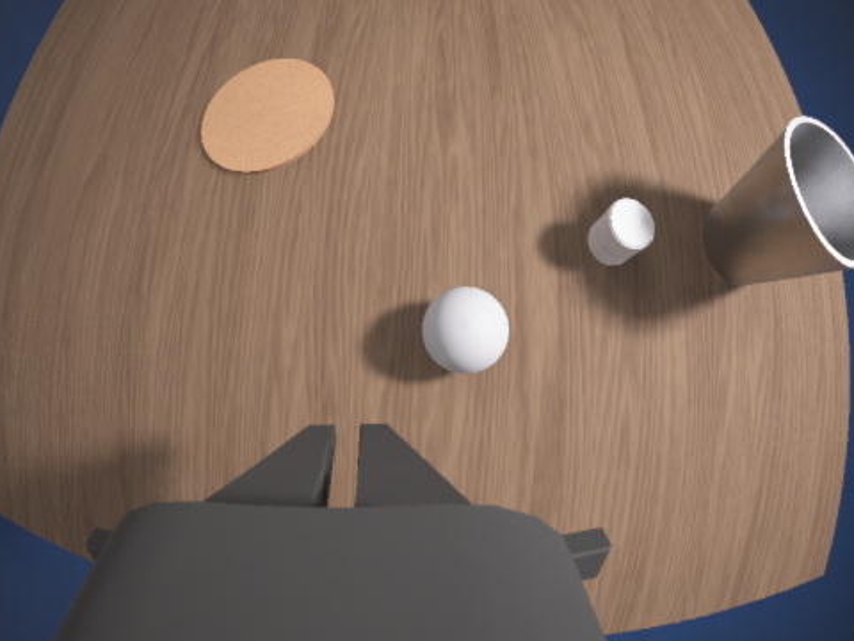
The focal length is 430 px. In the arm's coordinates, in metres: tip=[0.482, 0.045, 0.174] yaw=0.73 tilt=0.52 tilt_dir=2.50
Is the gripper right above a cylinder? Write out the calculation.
Cylinder: pixel (621, 232)
Spot straight below the gripper: (387, 408)
Error right in the picture: about 0.118 m
Error up in the picture: about 0.075 m
Picture right, in the arm's axes = (cos(yaw), sin(yaw)) = (cos(0.73), sin(0.73)) = (0.745, 0.667)
Picture up, in the arm's axes = (-sin(yaw), cos(yaw)) = (-0.667, 0.745)
Move = error right * picture right + error up * picture up = 0.118 * (0.745, 0.667) + 0.075 * (-0.667, 0.745) = (0.038, 0.135) m
New position = tip + move = (0.482, 0.045) + (0.038, 0.135) = (0.520, 0.180) m
Length of the move = sqrt(0.038^2 + 0.135^2) = 0.140 m
Lined up (within 0.02 m)? 0.140 >= 0.02, so no
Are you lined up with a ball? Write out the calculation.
Ball: pixel (465, 330)
Spot straight below the gripper: (387, 408)
Error right in the picture: about 0.038 m
Error up in the picture: about 0.032 m
Picture right, in the arm's axes = (cos(yaw), sin(yaw)) = (cos(0.73), sin(0.73)) = (0.745, 0.667)
Picture up, in the arm's axes = (-sin(yaw), cos(yaw)) = (-0.667, 0.745)
Move = error right * picture right + error up * picture up = 0.038 * (0.745, 0.667) + 0.032 * (-0.667, 0.745) = (0.007, 0.049) m
New position = tip + move = (0.482, 0.045) + (0.007, 0.049) = (0.489, 0.094) m
Length of the move = sqrt(0.007^2 + 0.049^2) = 0.049 m
Lined up (within 0.02 m)? 0.049 >= 0.02, so no
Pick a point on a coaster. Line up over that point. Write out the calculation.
Coaster: pixel (267, 116)
Spot straight below the gripper: (387, 408)
Error right in the picture: about -0.067 m
Error up in the picture: about 0.177 m
Picture right, in the arm's axes = (cos(yaw), sin(yaw)) = (cos(0.73), sin(0.73)) = (0.745, 0.667)
Picture up, in the arm's axes = (-sin(yaw), cos(yaw)) = (-0.667, 0.745)
Move = error right * picture right + error up * picture up = -0.067 * (0.745, 0.667) + 0.177 * (-0.667, 0.745) = (-0.168, 0.087) m
New position = tip + move = (0.482, 0.045) + (-0.168, 0.087) = (0.314, 0.132) m
Length of the move = sqrt((-0.168)^2 + 0.087^2) = 0.189 m
Lined up already (within 0.02 m)? 0.189 >= 0.02, so no
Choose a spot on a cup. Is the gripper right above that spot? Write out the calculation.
Cup: pixel (778, 219)
Spot straight below the gripper: (387, 408)
Error right in the picture: about 0.187 m
Error up in the picture: about 0.069 m
Picture right, in the arm's axes = (cos(yaw), sin(yaw)) = (cos(0.73), sin(0.73)) = (0.745, 0.667)
Picture up, in the arm's axes = (-sin(yaw), cos(yaw)) = (-0.667, 0.745)
Move = error right * picture right + error up * picture up = 0.187 * (0.745, 0.667) + 0.069 * (-0.667, 0.745) = (0.093, 0.176) m
New position = tip + move = (0.482, 0.045) + (0.093, 0.176) = (0.575, 0.221) m
Length of the move = sqrt(0.093^2 + 0.176^2) = 0.199 m
Lined up (within 0.02 m)? 0.199 >= 0.02, so no
